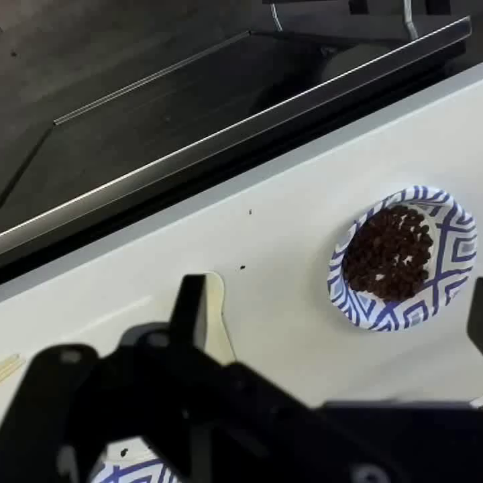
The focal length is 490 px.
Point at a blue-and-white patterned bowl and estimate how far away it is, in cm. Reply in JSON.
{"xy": [379, 316], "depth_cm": 48.8}
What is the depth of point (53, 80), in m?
1.26
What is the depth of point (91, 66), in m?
1.26
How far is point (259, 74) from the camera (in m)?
0.64
